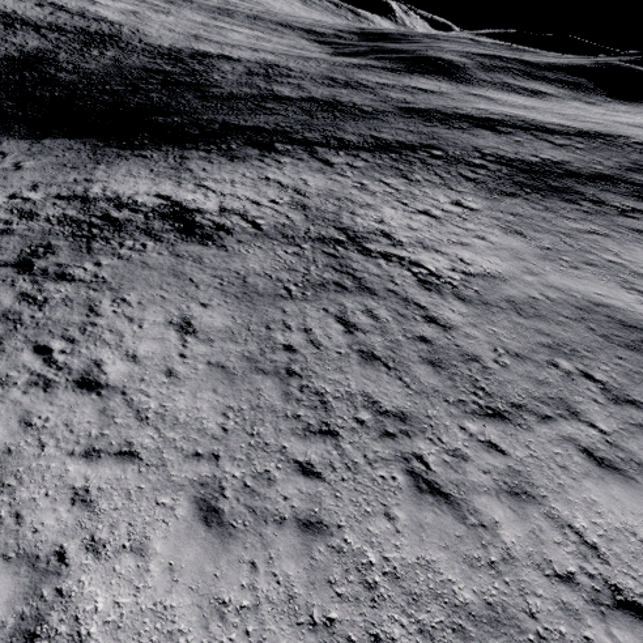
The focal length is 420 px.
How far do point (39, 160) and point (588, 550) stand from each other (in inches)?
1524

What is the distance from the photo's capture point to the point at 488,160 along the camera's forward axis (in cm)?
3219

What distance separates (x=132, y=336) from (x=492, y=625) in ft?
35.5

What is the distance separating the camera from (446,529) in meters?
7.84

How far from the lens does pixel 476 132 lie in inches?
1546

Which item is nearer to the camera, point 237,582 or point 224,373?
point 237,582

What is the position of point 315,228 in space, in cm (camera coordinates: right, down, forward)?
(-24, -464, 2018)

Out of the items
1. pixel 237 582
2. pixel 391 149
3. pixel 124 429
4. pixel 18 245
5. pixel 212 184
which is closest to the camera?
pixel 237 582

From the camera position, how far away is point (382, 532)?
25.5 ft

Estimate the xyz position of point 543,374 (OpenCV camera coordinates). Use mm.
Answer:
(6301, 1461, 11675)

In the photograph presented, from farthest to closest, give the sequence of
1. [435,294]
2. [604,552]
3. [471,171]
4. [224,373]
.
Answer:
[471,171] → [435,294] → [224,373] → [604,552]

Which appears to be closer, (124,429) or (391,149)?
(124,429)

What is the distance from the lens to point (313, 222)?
2075 centimetres

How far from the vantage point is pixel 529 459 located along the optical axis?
9.21 metres

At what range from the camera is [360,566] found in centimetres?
727

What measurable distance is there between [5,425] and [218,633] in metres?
6.54

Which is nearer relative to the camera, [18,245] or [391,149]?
[18,245]

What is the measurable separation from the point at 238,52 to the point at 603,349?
270 ft

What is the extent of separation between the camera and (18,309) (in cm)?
1372

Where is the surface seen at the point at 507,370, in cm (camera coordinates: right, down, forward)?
(531, 135, 1174)

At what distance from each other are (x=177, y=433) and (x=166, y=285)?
7186 millimetres

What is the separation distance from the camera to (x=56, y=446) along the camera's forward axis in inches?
360

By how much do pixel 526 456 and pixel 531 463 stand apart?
0.17 meters
